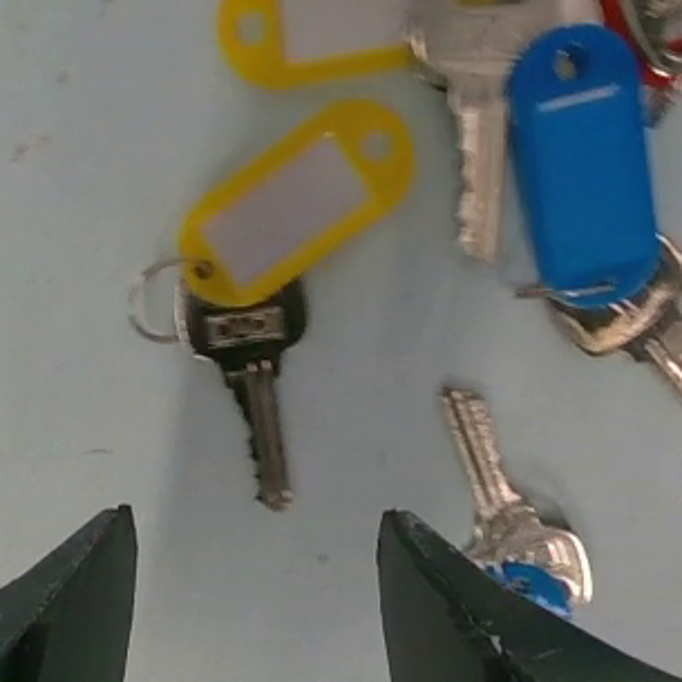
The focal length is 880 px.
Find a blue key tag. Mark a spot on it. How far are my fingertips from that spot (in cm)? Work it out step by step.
Where the fingertips would meet: at (255, 529), depth ≈ 14.9 cm
Blue key tag: at (573, 90), depth ≈ 14.9 cm
Ahead = object depth - fingertip depth = 14.9 - 14.9 = 0.0 cm
Right of the fingertips ≈ 5.4 cm
Down from the fingertips ≈ -7.5 cm
Distance = √(ahead² + right² + down²) = √(0.0² + 5.4² + (-7.5)²) = 9.2 cm
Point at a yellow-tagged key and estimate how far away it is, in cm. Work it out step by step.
Pixel: (334, 177)
Opposite edges: (188, 282), (403, 126)
Apparent size = √((403 - 188)² + (282 - 126)²) = 266 px
True size ≈ 4.9 cm
Depth = focal length · true size / apparent size = 880 · 4.9 / 266 = 16.2 cm
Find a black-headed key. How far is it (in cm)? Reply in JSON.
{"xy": [244, 341], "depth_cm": 17.1}
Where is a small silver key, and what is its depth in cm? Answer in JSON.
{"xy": [647, 325], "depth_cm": 16.3}
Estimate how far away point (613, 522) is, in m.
0.176
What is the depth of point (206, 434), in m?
0.180
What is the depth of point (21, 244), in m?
0.174
